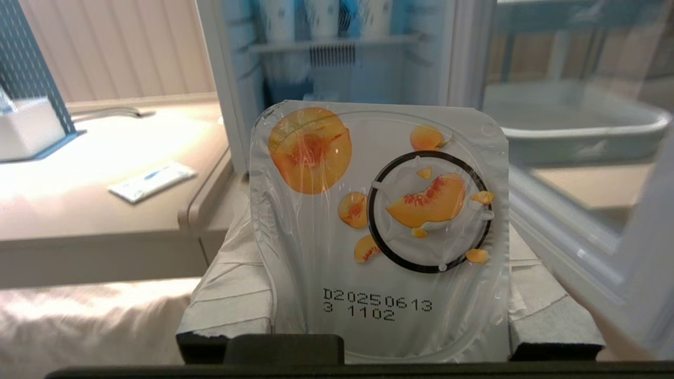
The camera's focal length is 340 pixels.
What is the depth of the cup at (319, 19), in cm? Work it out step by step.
True size ≈ 5.6 cm
Edge pixels: (307, 19), (338, 19)
Apparent size = 338 − 307 = 31 px
Distance = focal length × true size ÷ apparent size = 340 × 5.6 ÷ 31 = 61.4 cm
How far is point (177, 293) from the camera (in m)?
0.751
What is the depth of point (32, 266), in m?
0.515
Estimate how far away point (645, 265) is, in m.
0.251
